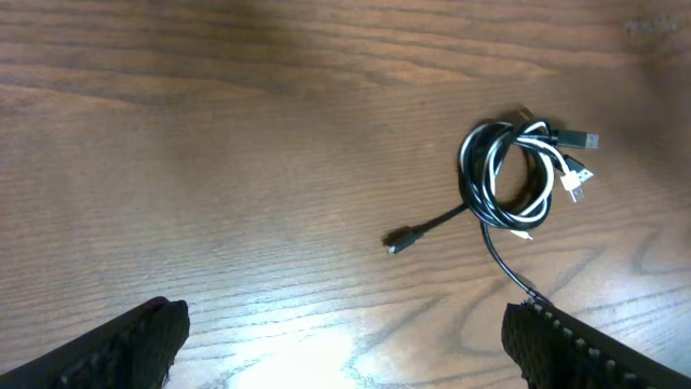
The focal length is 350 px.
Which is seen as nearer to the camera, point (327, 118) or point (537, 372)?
point (537, 372)

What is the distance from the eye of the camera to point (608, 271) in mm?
363

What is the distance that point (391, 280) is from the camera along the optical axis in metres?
0.29

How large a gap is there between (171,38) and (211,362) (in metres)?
0.23

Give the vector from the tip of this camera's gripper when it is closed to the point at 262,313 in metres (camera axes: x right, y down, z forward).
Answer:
(-0.061, 0.053, 0.161)

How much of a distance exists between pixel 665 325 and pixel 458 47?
38.6cm

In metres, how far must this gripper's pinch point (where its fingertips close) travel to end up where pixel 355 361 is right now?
0.21

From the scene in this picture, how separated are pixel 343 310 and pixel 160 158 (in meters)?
0.17

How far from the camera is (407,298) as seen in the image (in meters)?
0.29

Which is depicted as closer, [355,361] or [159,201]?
[159,201]

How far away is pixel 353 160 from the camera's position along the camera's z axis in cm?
27.9

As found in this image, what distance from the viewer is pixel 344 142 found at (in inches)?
10.90

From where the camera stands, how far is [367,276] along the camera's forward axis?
0.923ft

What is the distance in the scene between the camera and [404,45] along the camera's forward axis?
0.964 feet

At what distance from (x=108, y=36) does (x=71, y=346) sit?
0.23 m

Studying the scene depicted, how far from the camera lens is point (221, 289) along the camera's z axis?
9.77 inches

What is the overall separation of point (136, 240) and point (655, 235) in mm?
507

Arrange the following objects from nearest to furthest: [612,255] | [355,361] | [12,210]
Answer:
[12,210], [355,361], [612,255]

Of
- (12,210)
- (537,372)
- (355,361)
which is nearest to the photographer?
(537,372)

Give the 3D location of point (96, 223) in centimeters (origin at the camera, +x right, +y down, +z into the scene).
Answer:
(-16.3, 1.8, 22.5)

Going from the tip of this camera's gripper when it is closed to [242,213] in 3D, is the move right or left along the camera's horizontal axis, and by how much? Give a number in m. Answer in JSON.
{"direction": "left", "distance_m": 0.075}

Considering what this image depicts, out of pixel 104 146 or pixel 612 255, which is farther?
pixel 612 255

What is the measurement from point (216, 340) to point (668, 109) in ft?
1.71

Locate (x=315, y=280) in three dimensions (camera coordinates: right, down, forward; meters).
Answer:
(-0.025, 0.065, 0.269)

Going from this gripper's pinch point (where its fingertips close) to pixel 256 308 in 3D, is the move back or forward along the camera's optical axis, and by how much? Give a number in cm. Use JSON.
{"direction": "forward", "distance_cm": 16.0}

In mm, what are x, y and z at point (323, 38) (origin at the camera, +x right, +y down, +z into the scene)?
(-19, -122, 272)

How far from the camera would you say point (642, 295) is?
37.8 centimetres
